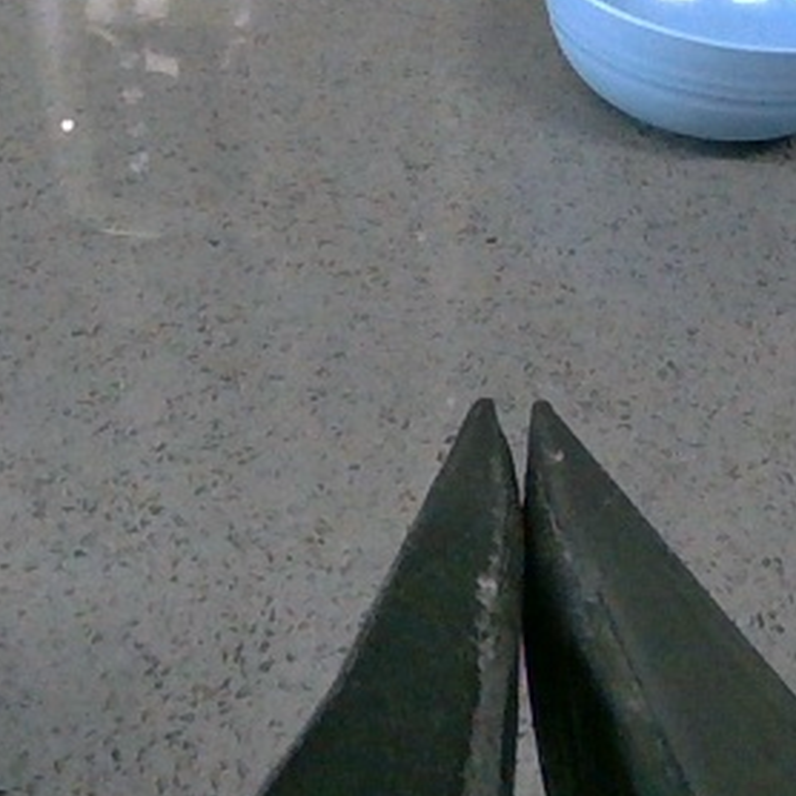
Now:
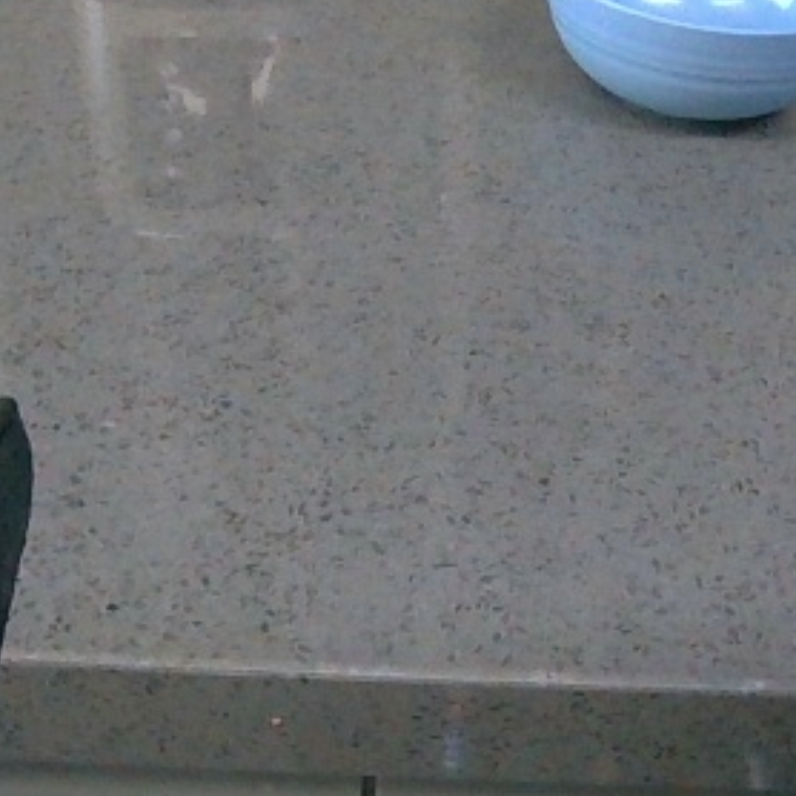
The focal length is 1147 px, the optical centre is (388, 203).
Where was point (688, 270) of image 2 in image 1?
[701, 330]
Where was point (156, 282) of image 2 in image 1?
[84, 345]
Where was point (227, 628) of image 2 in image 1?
out of view
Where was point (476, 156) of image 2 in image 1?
[461, 182]
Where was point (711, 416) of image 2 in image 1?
[727, 526]
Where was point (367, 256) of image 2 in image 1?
[331, 312]
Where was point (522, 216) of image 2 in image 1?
[511, 259]
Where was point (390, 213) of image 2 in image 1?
[360, 256]
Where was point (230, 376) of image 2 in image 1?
[162, 472]
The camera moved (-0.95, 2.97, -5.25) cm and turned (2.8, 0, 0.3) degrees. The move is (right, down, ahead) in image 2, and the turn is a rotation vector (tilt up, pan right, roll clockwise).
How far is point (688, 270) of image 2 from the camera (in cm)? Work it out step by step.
In image 1: (701, 330)
Lens distortion: small
Without the rotation = (701, 330) rotated by (-2.8, 0, -0.3) degrees = (704, 385)
Shift in y = 385 - 270 = 115 px
Pixels from centre = 385 - 203 = 182 px
Depth = (focal length · move down - pixels from centre · move ahead) / shift = (1147 · 2.97 - 182 · (-5.25)) / 115 = (3406.59 - (-955.5)) / 115 = 4362.09 / 115 = 37.9 cm
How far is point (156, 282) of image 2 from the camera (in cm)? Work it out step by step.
In image 1: (84, 345)
Lens distortion: small
Without the rotation = (84, 345) rotated by (-2.8, 0, -0.3) degrees = (83, 404)
Shift in y = 404 - 282 = 122 px
Pixels from centre = 404 - 203 = 201 px
Depth = (focal length · move down - pixels from centre · move ahead) / shift = (1147 · 2.97 - 201 · (-5.25)) / 122 = (3406.59 - (-1055.25)) / 122 = 4461.84 / 122 = 36.6 cm
